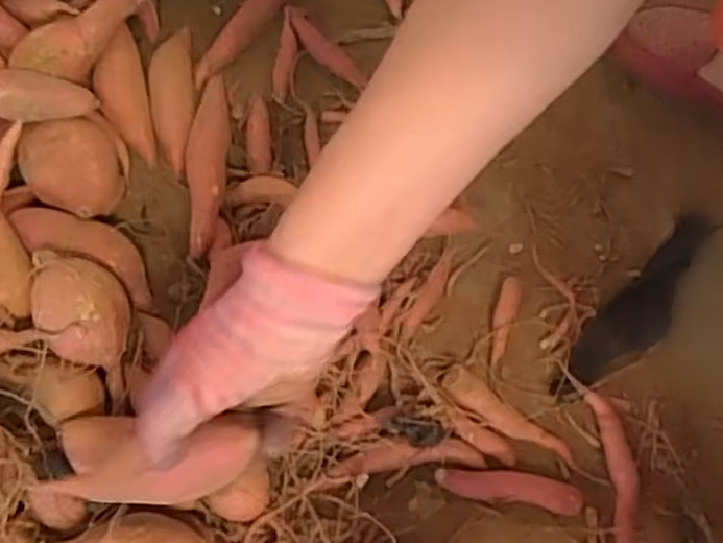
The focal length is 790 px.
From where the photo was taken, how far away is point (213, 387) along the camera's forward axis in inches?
14.14

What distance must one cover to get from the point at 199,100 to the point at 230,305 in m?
0.325

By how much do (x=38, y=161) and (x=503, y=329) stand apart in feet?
1.159

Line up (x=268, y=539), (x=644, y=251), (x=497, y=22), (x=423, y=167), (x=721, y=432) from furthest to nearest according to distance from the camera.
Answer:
(x=644, y=251)
(x=721, y=432)
(x=268, y=539)
(x=423, y=167)
(x=497, y=22)

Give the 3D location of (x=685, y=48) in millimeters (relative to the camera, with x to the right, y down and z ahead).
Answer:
(250, -172, 612)

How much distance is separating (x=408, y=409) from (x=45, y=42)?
0.378 meters

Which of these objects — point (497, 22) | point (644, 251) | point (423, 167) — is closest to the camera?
point (497, 22)

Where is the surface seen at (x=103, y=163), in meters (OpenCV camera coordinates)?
(-0.187, -0.078, 0.566)

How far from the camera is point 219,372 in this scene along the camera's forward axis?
0.357 m

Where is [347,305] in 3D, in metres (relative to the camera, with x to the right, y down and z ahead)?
(-0.006, 0.016, 0.365)

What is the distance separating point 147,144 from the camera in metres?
0.615

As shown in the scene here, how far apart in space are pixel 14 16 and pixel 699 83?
1.750ft

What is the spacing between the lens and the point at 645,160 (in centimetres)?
63.4

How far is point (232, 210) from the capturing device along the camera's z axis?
0.596 meters

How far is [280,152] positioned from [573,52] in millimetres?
332

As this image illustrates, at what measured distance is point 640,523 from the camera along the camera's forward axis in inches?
20.32

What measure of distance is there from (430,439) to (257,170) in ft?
0.809

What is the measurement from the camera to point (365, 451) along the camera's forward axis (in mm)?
508

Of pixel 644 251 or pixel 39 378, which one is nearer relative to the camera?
pixel 39 378

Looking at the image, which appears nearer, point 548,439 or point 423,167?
point 423,167

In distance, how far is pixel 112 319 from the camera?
50.9 centimetres

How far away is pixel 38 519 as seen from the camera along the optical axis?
1.604 ft

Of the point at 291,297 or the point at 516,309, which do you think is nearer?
the point at 291,297
